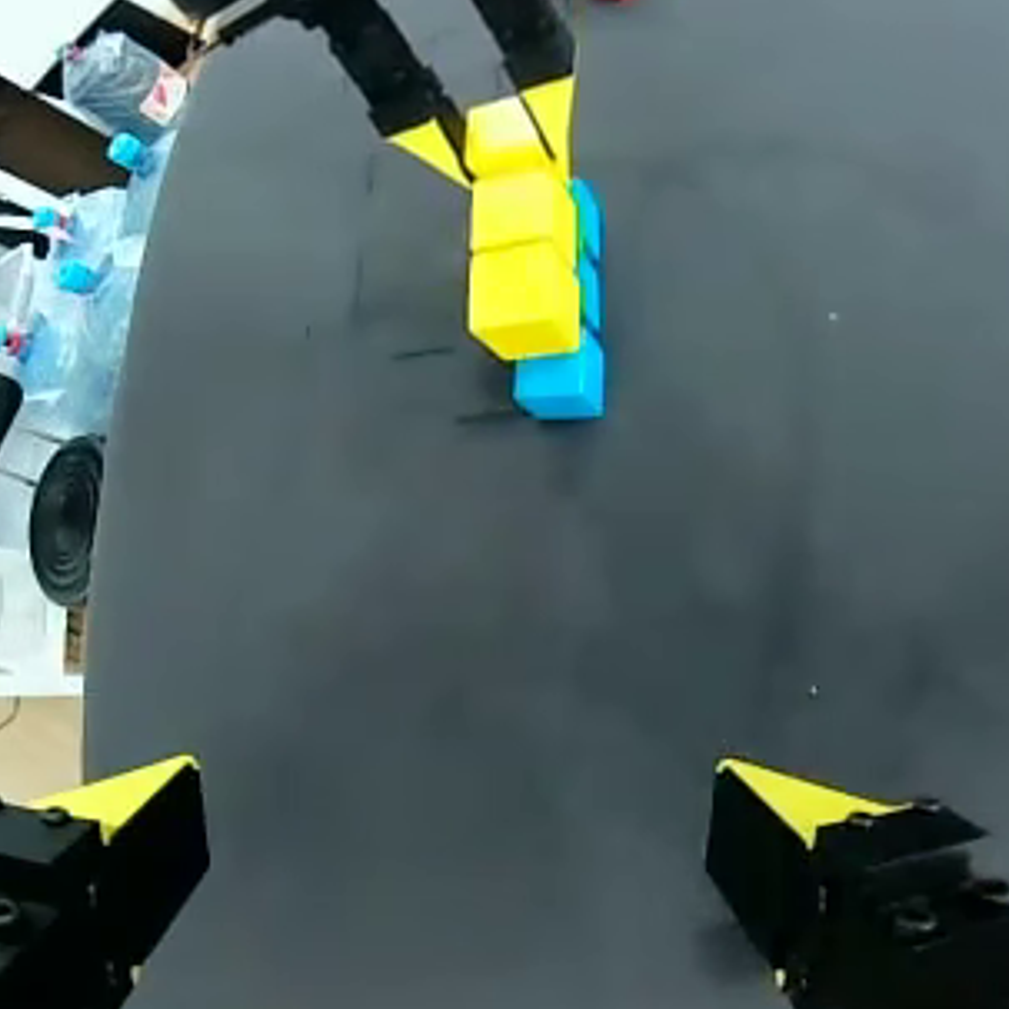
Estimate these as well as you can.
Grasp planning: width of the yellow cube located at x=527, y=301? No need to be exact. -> ~4 cm
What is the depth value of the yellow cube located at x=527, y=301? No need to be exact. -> ~22 cm
